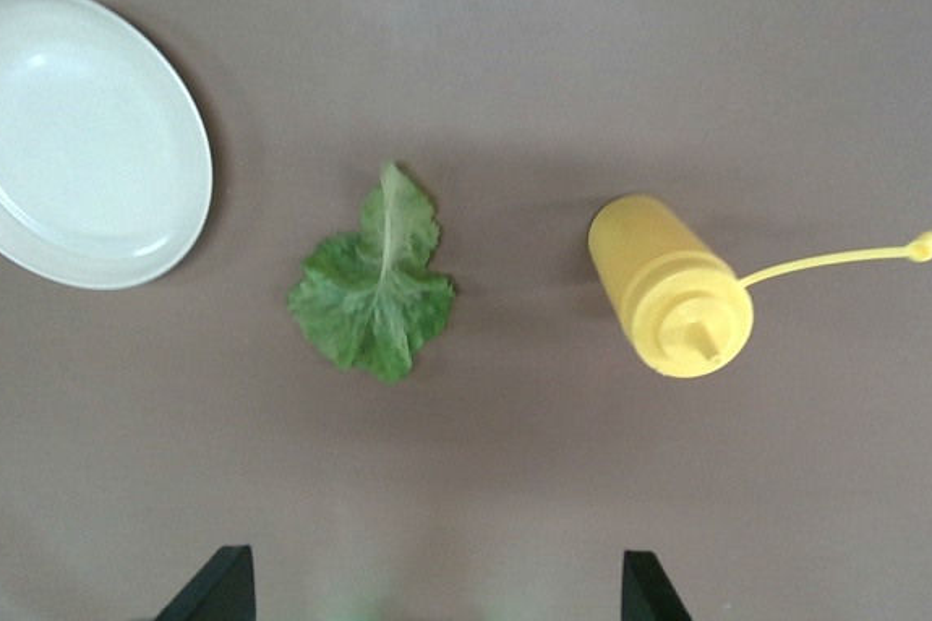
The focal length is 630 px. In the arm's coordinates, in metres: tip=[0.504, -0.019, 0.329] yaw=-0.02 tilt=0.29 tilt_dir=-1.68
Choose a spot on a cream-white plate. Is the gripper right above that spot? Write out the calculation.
Cream-white plate: at (86, 153)
Spot straight below the gripper: (477, 242)
Error right in the image: about -0.277 m
Error up in the image: about 0.069 m
Image right, in the arm's axes = (cos(yaw), sin(yaw)) = (cos(-0.02), sin(-0.02)) = (1.000, -0.020)
Image up, in the arm's axes = (-sin(yaw), cos(yaw)) = (0.020, 1.000)
Move = error right * image right + error up * image up = -0.277 * (1.000, -0.020) + 0.069 * (0.020, 1.000) = (-0.276, 0.075) m
Target = tip + move = (0.504, -0.019) + (-0.276, 0.075) = (0.228, 0.056) m
Length of the move = sqrt((-0.276)^2 + 0.075^2) = 0.286 m
Lined up (within 0.02 m)? 0.286 >= 0.02, so no
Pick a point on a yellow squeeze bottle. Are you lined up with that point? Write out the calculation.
Yellow squeeze bottle: at (681, 302)
Spot straight below the gripper: (477, 242)
Error right in the image: about 0.105 m
Error up in the image: about 0.014 m, after correcting for the viewing angle (in raw pixels, the point is below the landing spot)
Image right, in the arm's axes = (cos(yaw), sin(yaw)) = (cos(-0.02), sin(-0.02)) = (1.000, -0.020)
Image up, in the arm's axes = (-sin(yaw), cos(yaw)) = (0.020, 1.000)
Move = error right * image right + error up * image up = 0.105 * (1.000, -0.020) + 0.014 * (0.020, 1.000) = (0.105, 0.012) m
Target = tip + move = (0.504, -0.019) + (0.105, 0.012) = (0.609, -0.007) m
Length of the move = sqrt(0.105^2 + 0.012^2) = 0.106 m
Lined up (within 0.02 m)? 0.106 >= 0.02, so no
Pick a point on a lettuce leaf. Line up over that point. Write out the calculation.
Lettuce leaf: at (368, 302)
Spot straight below the gripper: (477, 242)
Error right in the image: about -0.081 m
Error up in the image: about -0.042 m
Image right, in the arm's axes = (cos(yaw), sin(yaw)) = (cos(-0.02), sin(-0.02)) = (1.000, -0.020)
Image up, in the arm's axes = (-sin(yaw), cos(yaw)) = (0.020, 1.000)
Move = error right * image right + error up * image up = -0.081 * (1.000, -0.020) + (-0.042) * (0.020, 1.000) = (-0.082, -0.040) m
Target = tip + move = (0.504, -0.019) + (-0.082, -0.040) = (0.422, -0.059) m
Length of the move = sqrt((-0.082)^2 + (-0.040)^2) = 0.091 m
Lined up to begin with (within 0.02 m)? 0.091 >= 0.02, so no
